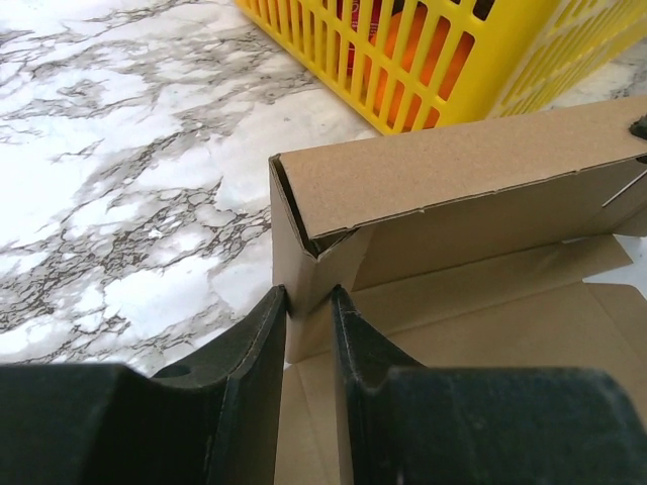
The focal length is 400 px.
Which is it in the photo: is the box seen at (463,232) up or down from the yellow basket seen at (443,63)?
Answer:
down
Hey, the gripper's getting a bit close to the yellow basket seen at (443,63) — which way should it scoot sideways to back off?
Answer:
left
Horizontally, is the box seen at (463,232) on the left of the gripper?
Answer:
No.
